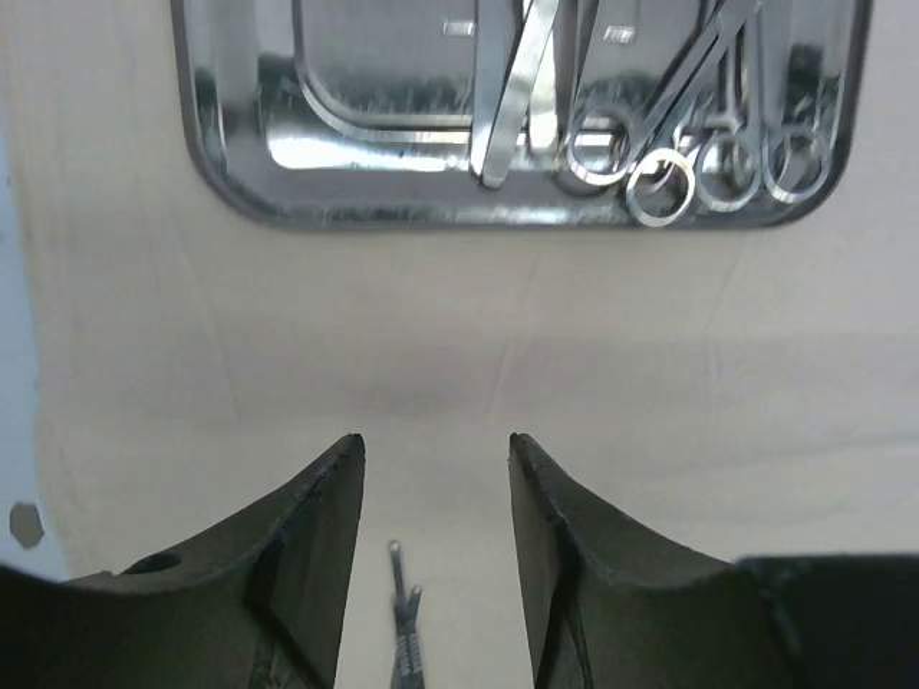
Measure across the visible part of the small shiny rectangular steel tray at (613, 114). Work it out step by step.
Real size ≈ 25.3 cm
Edge pixels: (184, 114), (853, 114)
Size in pixels = 853 - 184 = 669 px
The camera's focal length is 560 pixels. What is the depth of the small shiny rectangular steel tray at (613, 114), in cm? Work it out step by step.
Distance from the camera = focal length * real size / size in pixels = 560 * 25.3 / 669 = 21.2 cm
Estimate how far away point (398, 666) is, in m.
0.255
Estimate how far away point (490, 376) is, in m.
0.229
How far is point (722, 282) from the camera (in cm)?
23.1
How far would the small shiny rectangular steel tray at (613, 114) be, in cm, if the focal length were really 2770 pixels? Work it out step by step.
Distance from the camera = focal length * real size / size in pixels = 2770 * 25.3 / 669 = 104.8 cm
